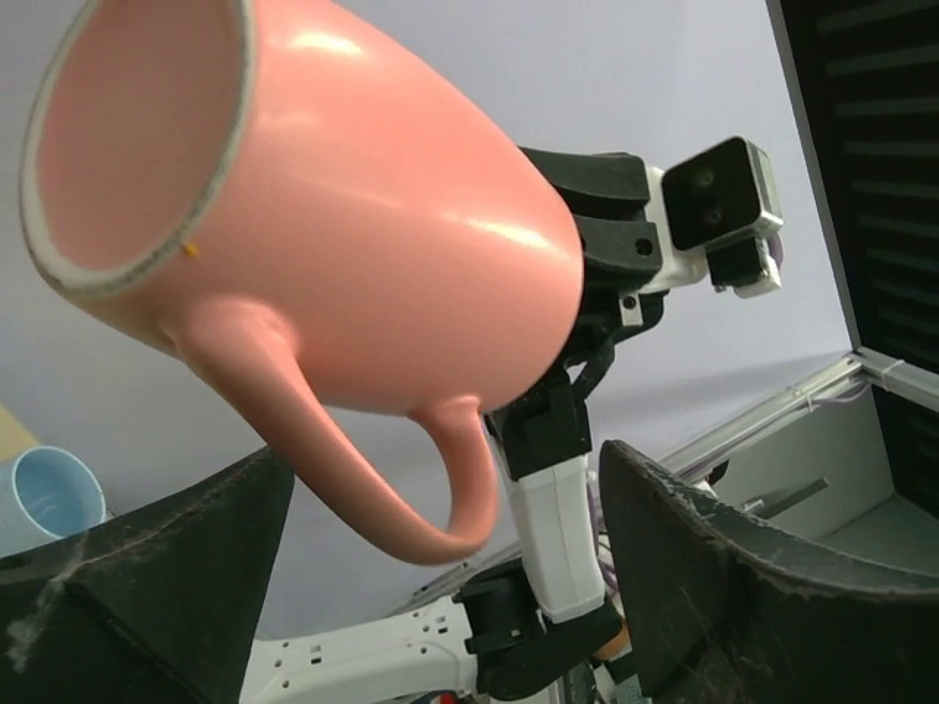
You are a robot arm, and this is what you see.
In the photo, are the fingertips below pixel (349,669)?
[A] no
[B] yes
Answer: [A]
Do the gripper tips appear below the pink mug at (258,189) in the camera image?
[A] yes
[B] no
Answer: [A]
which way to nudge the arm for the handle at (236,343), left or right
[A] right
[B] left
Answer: [B]
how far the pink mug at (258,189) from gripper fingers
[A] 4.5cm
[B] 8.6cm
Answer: [B]
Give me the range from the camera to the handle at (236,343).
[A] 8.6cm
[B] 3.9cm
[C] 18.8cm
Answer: [A]
